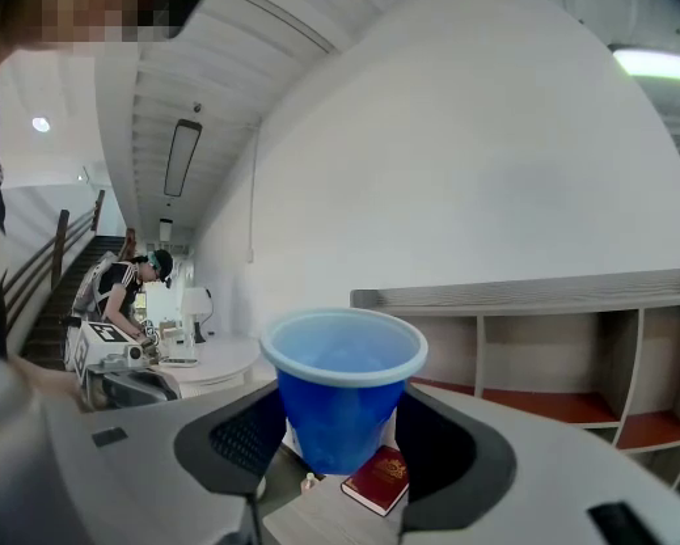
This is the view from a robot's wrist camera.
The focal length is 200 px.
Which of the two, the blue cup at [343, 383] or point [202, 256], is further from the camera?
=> Point [202, 256].
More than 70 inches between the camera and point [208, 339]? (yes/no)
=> No.
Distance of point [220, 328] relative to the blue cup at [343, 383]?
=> 93.9 inches.
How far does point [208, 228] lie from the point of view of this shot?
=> 102.8 inches.
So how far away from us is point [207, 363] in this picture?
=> 28.4 inches.
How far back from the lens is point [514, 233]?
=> 14.7 inches.
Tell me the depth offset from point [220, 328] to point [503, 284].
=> -62.1 inches.
